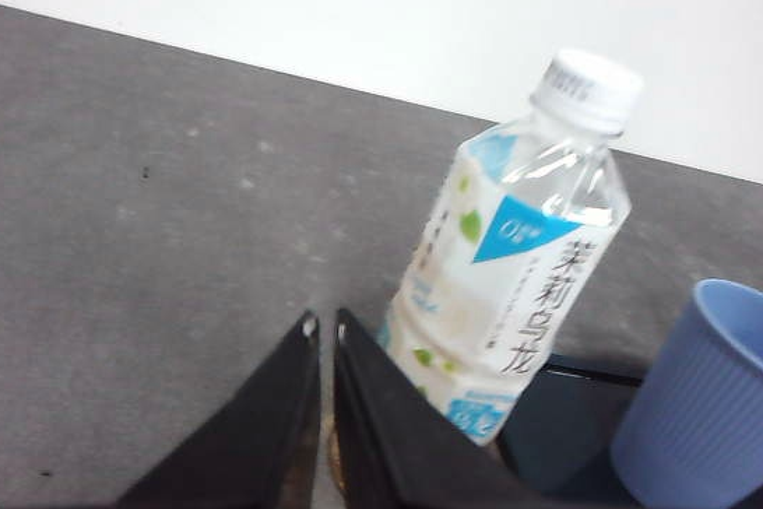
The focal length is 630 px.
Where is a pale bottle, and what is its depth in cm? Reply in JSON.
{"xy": [506, 273], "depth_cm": 21.5}
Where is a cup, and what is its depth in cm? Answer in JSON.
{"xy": [700, 400], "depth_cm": 29.9}
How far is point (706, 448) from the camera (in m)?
0.302
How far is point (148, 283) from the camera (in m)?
0.376
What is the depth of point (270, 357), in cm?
10.2
